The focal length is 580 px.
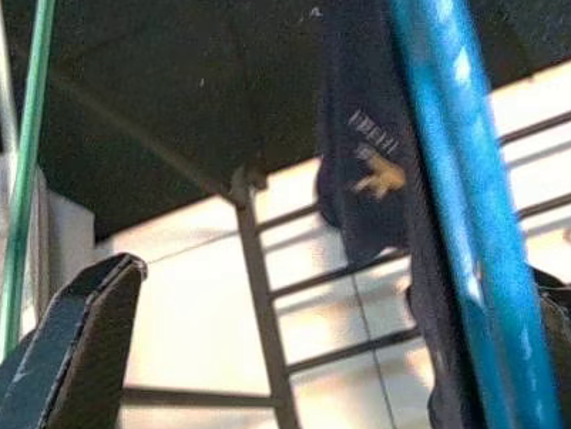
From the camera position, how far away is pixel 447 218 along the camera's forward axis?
0.273ft

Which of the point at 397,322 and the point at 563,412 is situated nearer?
the point at 563,412

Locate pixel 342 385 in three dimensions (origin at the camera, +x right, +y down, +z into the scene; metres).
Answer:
(0.083, 0.251, 0.855)

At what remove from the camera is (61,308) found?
0.087 m

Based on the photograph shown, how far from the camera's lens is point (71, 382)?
0.076 m

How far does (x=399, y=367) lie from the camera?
83.8 centimetres

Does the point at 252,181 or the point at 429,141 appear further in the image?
the point at 252,181

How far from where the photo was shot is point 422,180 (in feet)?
0.304

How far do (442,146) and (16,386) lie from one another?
6.6 centimetres

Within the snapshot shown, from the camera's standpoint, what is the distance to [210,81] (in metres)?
1.048

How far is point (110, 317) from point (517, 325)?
6.0 centimetres

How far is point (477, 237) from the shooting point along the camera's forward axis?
0.244ft

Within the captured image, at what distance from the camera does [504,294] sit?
0.237 feet

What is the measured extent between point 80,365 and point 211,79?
101.2 cm

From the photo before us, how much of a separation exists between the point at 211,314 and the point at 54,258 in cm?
26.1

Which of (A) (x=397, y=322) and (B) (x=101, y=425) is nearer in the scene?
(B) (x=101, y=425)

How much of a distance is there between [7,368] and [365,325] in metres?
0.821

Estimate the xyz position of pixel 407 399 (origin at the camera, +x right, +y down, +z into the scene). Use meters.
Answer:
(0.172, 0.260, 0.821)

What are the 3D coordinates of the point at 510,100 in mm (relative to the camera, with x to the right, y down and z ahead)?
(337, -171, 870)

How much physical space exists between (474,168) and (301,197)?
0.863 m

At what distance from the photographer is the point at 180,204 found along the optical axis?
101.5 centimetres
